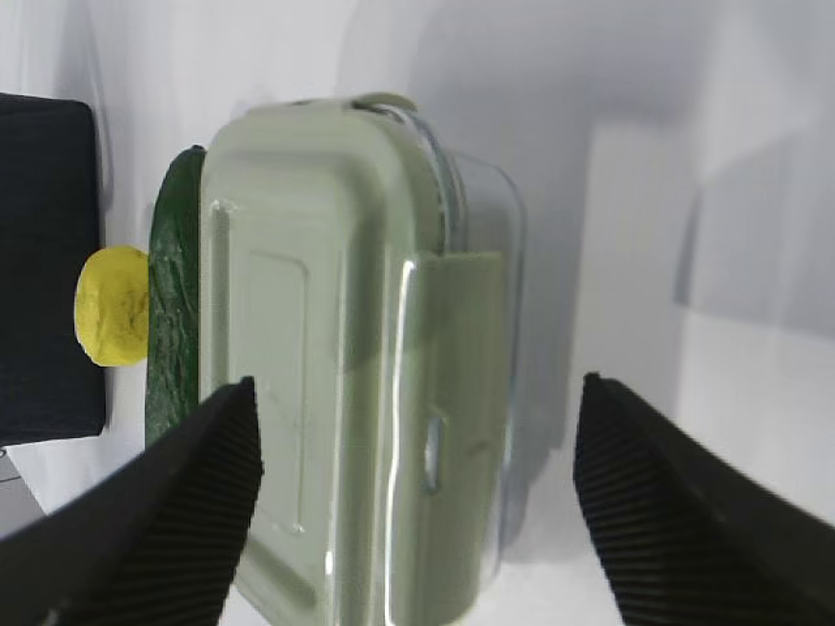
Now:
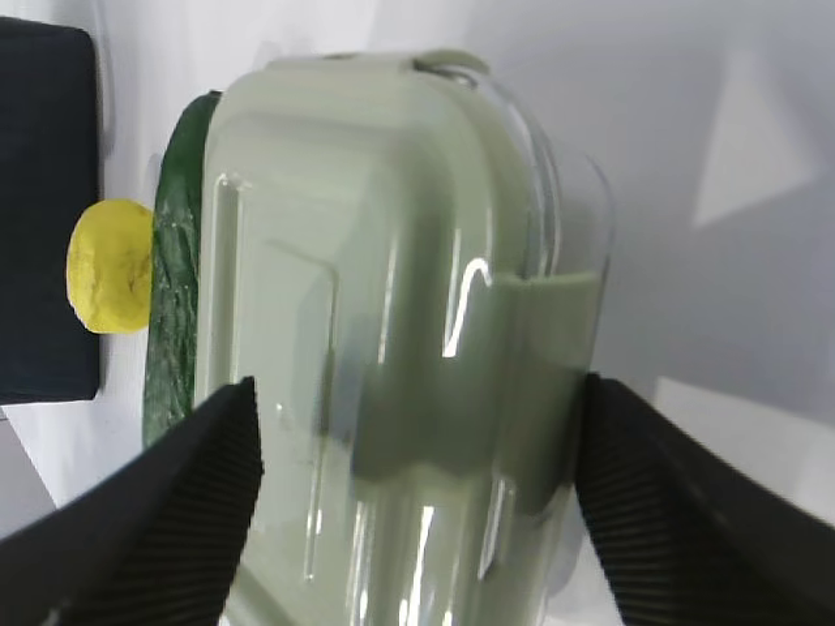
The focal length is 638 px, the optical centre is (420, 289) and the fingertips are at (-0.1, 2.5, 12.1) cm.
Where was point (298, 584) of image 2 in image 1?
[289, 533]
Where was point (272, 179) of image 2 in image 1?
[254, 200]
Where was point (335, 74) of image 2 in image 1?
[297, 117]
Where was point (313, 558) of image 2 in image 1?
[302, 507]
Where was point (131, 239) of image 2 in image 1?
[130, 279]
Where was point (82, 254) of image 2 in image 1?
[88, 295]
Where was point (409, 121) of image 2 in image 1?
[349, 147]
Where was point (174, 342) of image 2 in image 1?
[169, 359]
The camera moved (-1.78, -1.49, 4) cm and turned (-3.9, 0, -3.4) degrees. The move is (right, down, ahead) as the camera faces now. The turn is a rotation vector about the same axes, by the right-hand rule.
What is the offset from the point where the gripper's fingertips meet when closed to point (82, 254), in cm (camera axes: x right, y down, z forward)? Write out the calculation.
Match in image 1: (88, 295)
Lens distortion: small, but the parallax is too slight for a reliable depth
Estimated depth ≈ 30.2 cm
Right of the camera ≈ -15.8 cm
Down from the camera ≈ -1.6 cm
From the fingertips = (right, down, depth) - fingertips = (-15.8, -1.6, 30.2) - (-0.1, 2.5, 12.1) = (-15.7, -4.1, 18.1) cm
If I closed now, would that point be between the fingertips? no
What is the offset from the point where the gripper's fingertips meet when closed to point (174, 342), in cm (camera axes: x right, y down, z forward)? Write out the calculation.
Match in image 1: (169, 359)
Lens distortion: small
Without the rotation = (169, 359) rotated by (3.9, 0, 3.4) degrees = (168, 300)
Disparity in y = 300 - 342 = -42 px
Pixels from centre = 300 - 289 = 11 px
Depth = (focal length · move down - pixels from centre · move ahead) / disparity = (638 · (-1.49) - 11 · 4) / (-42) = (-950.62 - 44) / (-42) = -994.62 / (-42) = 23.7 cm
Right of the camera = (x - centre x) · depth / focal length = (174 - 420) · 23.7 / 638 = -9.1 cm
Down from the camera = (y - centre y) · depth / focal length = (342 - 289) · 23.7 / 638 = 2.0 cm
From the fingertips = (right, down, depth) - fingertips = (-9.1, 2.0, 23.7) - (-0.1, 2.5, 12.1) = (-9.0, -0.5, 11.6) cm
If I closed now, would that point be between the fingertips? no
